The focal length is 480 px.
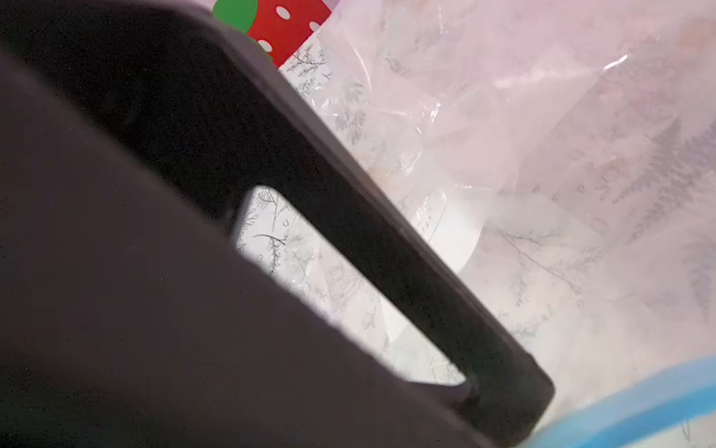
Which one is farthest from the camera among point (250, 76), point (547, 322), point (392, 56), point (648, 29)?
point (392, 56)

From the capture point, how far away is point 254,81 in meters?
0.072

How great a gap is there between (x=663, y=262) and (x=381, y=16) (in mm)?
340

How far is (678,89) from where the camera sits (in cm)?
21.3

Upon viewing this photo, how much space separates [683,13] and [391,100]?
19.9 cm

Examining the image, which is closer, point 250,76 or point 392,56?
point 250,76

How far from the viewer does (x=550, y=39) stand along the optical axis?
0.955 ft

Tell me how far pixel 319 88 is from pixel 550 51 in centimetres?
22.1

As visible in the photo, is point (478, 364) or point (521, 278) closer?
point (478, 364)

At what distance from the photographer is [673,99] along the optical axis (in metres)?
0.213

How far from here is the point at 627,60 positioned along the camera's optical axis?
24.3 cm

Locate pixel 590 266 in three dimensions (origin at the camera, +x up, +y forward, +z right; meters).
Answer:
(-0.018, 0.199, 0.104)

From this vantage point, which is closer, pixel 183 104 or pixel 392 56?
pixel 183 104

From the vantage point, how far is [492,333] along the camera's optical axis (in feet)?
0.253

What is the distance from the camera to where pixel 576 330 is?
0.621ft

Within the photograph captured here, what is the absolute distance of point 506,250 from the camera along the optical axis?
23.5 centimetres

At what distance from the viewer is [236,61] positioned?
0.237 feet

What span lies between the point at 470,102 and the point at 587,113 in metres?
0.085

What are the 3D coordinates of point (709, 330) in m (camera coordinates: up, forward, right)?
(-0.037, 0.154, 0.130)

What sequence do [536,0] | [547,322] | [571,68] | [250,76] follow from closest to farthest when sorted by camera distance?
[250,76], [547,322], [571,68], [536,0]

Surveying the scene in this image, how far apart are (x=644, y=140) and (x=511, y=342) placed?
18.3 centimetres

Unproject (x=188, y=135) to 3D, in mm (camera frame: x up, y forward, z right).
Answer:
(11, 76, -22)

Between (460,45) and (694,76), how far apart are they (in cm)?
16.9
